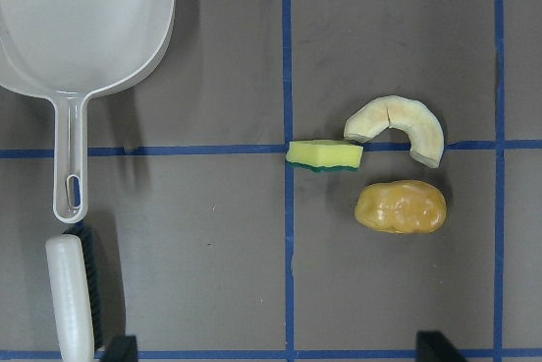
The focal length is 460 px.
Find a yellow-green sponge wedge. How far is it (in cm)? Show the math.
Position in the image: (316, 154)
Endpoints: (286, 155), (360, 155)
Apparent span = 360 - 286 = 74 px
Actual span: about 8.1 cm
Depth = focal length * actual span / apparent span = 460 * 8.1 / 74 = 50.4 cm
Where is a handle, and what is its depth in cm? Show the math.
Position in the image: (70, 110)
Endpoints: (70, 98), (70, 222)
Apparent span = 222 - 98 = 124 px
Actual span: about 12.4 cm
Depth = focal length * actual span / apparent span = 460 * 12.4 / 124 = 46.0 cm
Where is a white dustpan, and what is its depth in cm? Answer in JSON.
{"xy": [70, 33], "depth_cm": 52.3}
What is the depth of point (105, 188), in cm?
53.1
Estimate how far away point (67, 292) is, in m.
0.478
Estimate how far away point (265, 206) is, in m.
0.527
